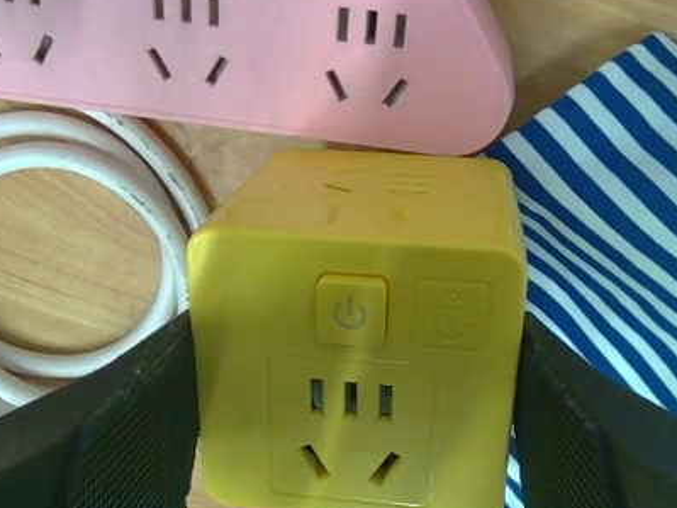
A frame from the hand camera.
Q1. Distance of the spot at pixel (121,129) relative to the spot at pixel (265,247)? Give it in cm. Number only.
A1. 10.5

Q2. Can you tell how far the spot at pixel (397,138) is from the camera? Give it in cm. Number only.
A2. 17.1

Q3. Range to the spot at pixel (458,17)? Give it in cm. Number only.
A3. 15.5

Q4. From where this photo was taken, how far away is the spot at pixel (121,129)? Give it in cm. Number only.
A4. 20.7

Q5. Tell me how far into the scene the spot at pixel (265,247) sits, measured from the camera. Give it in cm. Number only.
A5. 12.0

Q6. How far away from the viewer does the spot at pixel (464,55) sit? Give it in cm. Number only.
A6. 15.9

